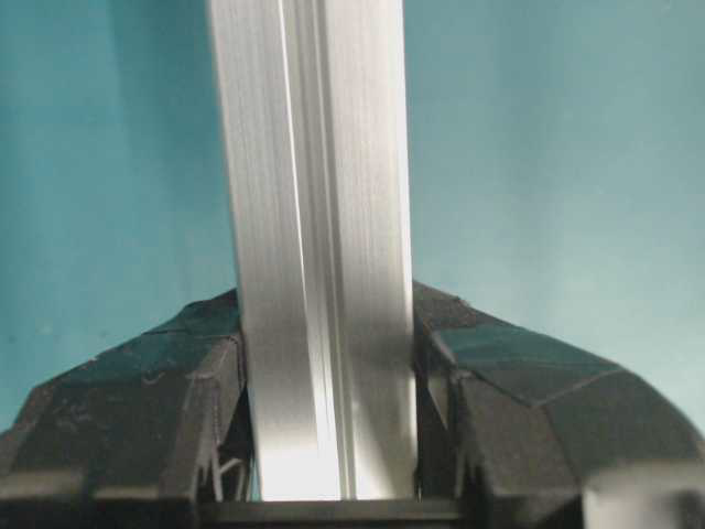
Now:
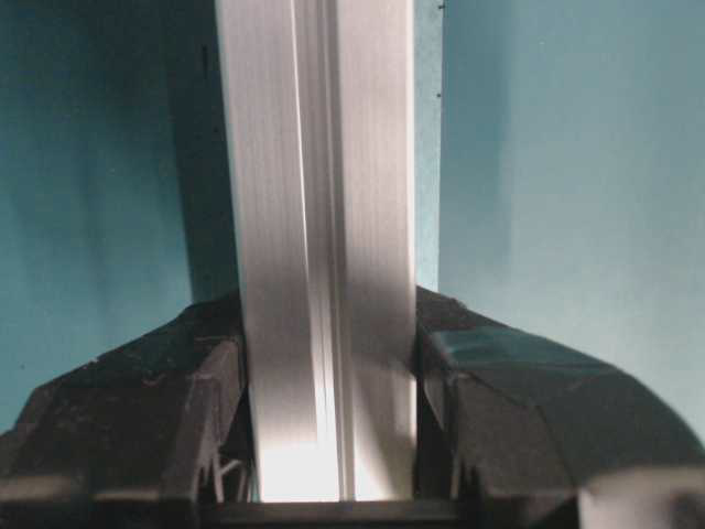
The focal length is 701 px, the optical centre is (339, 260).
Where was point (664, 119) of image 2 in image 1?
[521, 102]
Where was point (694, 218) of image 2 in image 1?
[544, 161]
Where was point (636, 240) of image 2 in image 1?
[510, 175]
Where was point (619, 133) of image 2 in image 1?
[495, 111]
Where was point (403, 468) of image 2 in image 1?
moved
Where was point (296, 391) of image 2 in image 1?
moved
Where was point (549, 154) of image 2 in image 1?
[455, 124]
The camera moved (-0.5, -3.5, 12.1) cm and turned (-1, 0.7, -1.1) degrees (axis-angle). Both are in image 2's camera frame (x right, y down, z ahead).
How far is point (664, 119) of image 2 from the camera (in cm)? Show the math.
In image 1: (521, 102)
Lens distortion: small
With the camera's turn undone = (521, 102) rotated by (1, -0.7, 1.1) degrees = (516, 93)
Shift in x = 516 - 664 = -148 px
Pixels from centre = 516 - 339 = 177 px
Depth = (focal length * move right - pixels from centre * move ahead) / shift = (701 * (-0.5) - 177 * 12.1) / (-148) = (-350.5 - 2141.7) / (-148) = -2492.2 / (-148) = 16.8 cm
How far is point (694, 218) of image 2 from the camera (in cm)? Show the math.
In image 1: (544, 161)
Lens distortion: small
With the camera's turn undone = (544, 161) rotated by (1, -0.7, 1.1) degrees = (537, 153)
Shift in x = 537 - 694 = -157 px
Pixels from centre = 537 - 339 = 198 px
Depth = (focal length * move right - pixels from centre * move ahead) / shift = (701 * (-0.5) - 198 * 12.1) / (-157) = (-350.5 - 2395.8) / (-157) = -2746.3 / (-157) = 17.5 cm
